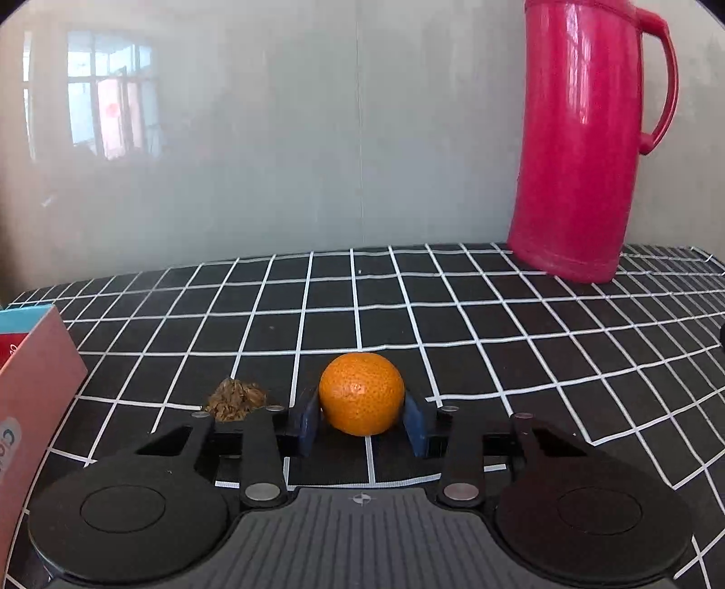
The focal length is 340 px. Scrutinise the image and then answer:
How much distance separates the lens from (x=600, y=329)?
8.79 inches

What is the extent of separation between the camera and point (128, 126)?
10.57 inches

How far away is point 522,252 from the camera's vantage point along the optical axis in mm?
321

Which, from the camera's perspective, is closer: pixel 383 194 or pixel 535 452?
pixel 535 452

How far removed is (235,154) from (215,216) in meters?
0.074

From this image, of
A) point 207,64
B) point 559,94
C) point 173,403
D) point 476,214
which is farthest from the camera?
point 476,214

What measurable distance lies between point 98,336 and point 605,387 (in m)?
0.388

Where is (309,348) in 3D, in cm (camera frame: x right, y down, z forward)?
(-3.5, 2.4, 21.7)

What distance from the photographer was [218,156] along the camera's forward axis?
307 millimetres

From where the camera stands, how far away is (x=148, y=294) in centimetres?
27.9

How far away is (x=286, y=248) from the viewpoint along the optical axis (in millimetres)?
369

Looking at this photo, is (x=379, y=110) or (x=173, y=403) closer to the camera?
(x=173, y=403)

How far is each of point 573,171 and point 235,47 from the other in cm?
35.3

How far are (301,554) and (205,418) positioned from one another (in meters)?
0.059

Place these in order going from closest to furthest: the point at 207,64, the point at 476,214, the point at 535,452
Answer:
the point at 535,452, the point at 207,64, the point at 476,214

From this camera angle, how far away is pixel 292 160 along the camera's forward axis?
0.320 meters

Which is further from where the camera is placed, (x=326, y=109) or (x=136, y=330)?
(x=326, y=109)

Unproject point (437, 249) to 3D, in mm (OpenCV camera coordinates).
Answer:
(78, -65, 341)

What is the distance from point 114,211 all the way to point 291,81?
0.851 ft

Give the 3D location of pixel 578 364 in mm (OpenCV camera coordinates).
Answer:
(146, 36, 193)

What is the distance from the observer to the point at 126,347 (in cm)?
21.3

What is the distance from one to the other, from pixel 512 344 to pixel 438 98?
0.850ft

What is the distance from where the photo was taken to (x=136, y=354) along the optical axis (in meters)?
0.207
